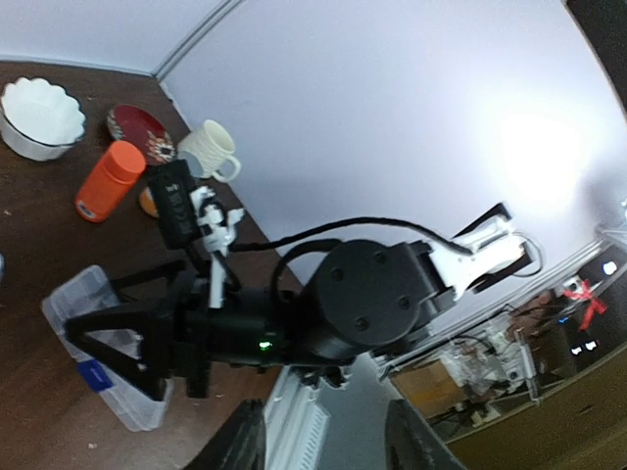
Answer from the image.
Q: Please estimate the fingertips' distance from the orange bottle seen at (120,166).
A: Close to 13.9 inches.
